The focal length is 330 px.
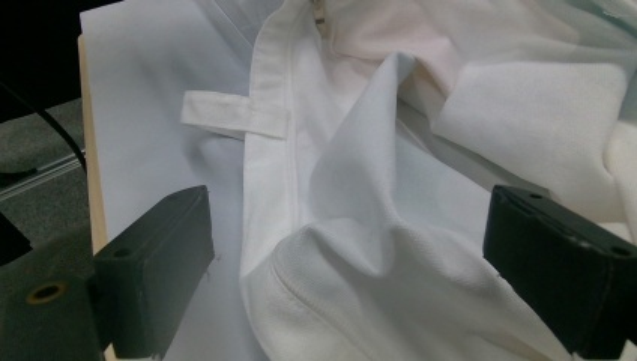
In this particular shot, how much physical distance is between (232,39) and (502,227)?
366mm

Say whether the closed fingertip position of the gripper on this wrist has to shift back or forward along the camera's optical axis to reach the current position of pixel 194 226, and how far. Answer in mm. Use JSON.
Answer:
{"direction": "back", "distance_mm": 28}

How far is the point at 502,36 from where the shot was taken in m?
0.205

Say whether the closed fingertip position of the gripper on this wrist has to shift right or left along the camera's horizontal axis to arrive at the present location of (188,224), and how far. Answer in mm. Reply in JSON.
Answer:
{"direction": "left", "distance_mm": 41}

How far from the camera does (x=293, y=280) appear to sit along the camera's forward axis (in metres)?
0.128

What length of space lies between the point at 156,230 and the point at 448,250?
88 mm

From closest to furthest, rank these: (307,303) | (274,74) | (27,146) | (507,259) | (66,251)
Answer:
(507,259) < (307,303) < (274,74) < (66,251) < (27,146)

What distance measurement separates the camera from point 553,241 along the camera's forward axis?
0.071m

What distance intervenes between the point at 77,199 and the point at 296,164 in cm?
127.9

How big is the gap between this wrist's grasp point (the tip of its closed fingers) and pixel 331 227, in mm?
23

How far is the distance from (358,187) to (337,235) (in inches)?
0.81

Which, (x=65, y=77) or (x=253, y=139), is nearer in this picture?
(x=253, y=139)

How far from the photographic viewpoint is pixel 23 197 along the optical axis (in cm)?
117.8

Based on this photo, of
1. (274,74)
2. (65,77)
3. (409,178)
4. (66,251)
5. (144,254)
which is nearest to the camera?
(144,254)

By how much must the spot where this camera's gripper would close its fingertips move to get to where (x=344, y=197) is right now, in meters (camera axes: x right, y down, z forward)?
(0.003, 0.001, 0.030)

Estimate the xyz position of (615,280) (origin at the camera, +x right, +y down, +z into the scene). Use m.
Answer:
(0.055, 0.019, 0.060)

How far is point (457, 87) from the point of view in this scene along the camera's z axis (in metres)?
0.209

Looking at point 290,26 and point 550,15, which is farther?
point 290,26

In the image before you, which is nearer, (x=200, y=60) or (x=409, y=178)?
(x=409, y=178)

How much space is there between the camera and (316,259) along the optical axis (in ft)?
0.426

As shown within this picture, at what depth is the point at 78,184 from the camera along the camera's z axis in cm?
119.9

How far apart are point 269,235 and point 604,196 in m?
0.154

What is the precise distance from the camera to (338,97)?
0.785ft

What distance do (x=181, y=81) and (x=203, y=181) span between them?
14.4cm

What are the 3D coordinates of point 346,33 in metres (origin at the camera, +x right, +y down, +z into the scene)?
(0.022, -0.116, 0.258)

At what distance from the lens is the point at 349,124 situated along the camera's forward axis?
14.9 cm

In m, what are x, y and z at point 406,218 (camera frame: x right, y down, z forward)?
(0.029, 0.013, 0.109)
